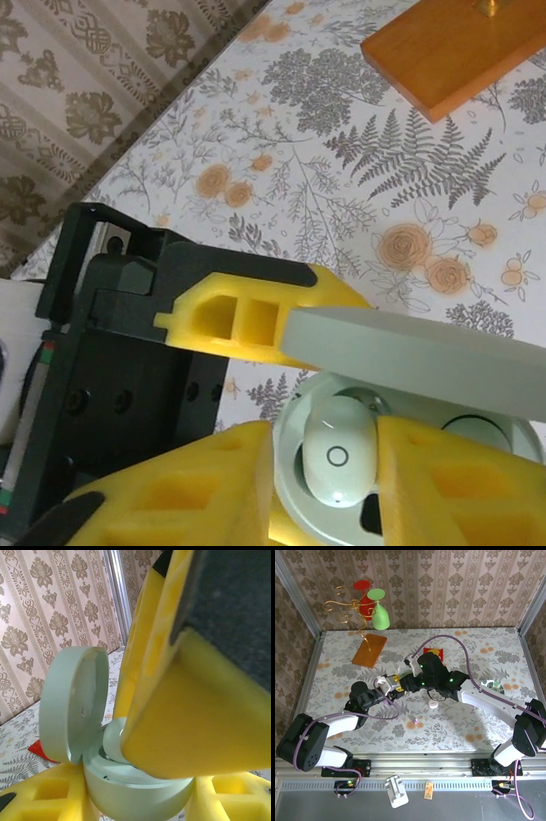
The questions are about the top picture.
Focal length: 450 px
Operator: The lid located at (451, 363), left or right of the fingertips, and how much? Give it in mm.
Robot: Right by 17 millimeters.
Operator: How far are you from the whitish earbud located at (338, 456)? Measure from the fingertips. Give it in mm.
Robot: Roughly 8 millimeters.
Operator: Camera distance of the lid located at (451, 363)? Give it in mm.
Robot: Roughly 62 millimeters.
